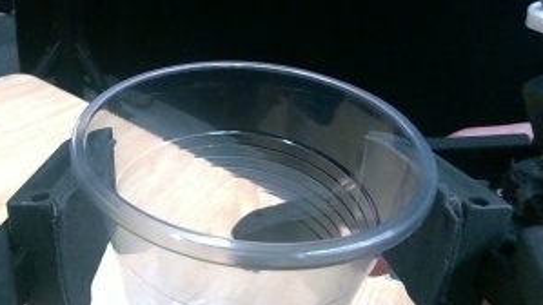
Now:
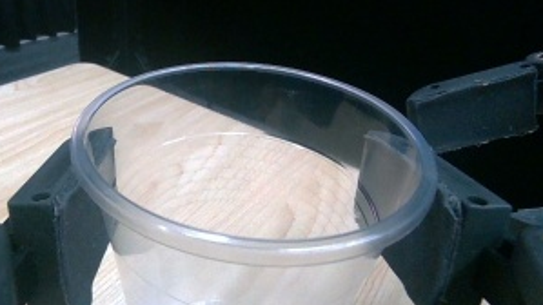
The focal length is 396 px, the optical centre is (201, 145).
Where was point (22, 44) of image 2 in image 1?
out of view
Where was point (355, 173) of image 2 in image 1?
moved
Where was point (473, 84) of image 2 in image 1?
moved
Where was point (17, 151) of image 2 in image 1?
out of view
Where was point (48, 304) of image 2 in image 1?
on the gripper
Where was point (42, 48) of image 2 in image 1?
out of view
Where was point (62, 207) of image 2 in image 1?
on the gripper
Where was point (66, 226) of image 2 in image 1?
on the gripper
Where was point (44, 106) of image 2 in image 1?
out of view
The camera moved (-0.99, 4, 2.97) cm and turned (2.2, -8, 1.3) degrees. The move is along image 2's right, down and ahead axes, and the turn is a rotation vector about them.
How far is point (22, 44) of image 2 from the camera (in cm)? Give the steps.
In image 1: out of view, so can't triangulate
Depth ≈ 230.4 cm
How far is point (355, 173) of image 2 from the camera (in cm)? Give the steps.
In image 1: it moved, so can't triangulate
Depth ≈ 9.9 cm
